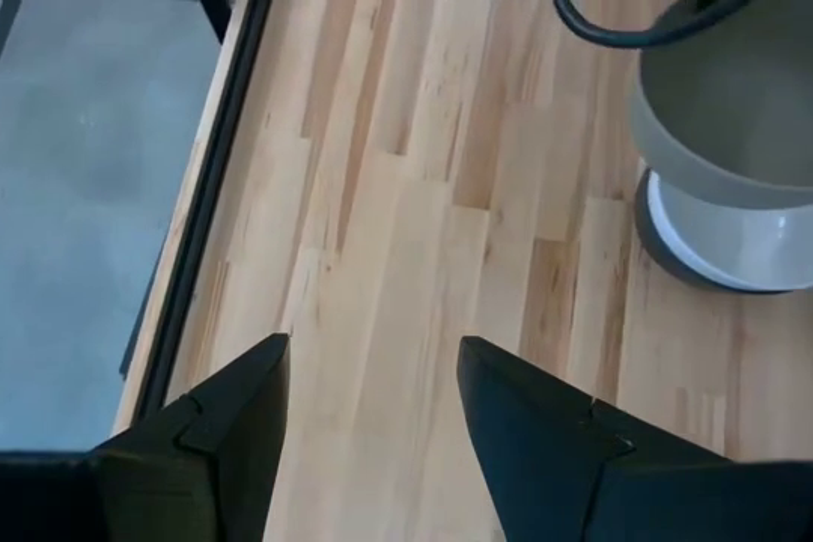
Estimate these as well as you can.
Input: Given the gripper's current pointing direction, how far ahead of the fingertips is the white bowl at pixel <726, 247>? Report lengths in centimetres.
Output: 27.6 centimetres
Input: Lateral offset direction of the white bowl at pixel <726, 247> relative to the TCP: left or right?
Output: right
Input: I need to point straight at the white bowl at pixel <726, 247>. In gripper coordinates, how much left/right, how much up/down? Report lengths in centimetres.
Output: 30.0 centimetres to the right and 5.6 centimetres down
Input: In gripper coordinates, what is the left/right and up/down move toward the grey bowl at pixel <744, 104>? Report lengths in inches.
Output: 9.4 inches to the right and 2.1 inches up
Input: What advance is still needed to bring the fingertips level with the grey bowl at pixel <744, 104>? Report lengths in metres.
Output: 0.220 metres
